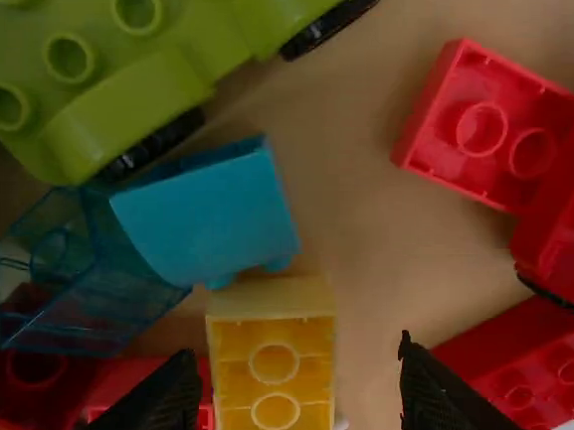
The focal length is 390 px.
A straight line from the teal block seen at (211,217) to the pale yellow brick seen at (274,372) would be 5 centimetres long.
In camera coordinates, the pale yellow brick seen at (274,372) has a depth of 10 centimetres.
From the viewpoint of this photo, the surface at (433,300) is 12 centimetres away.
The additional distance from the camera to the surface at (376,81), beyond the teal block seen at (211,217), is 2 centimetres.
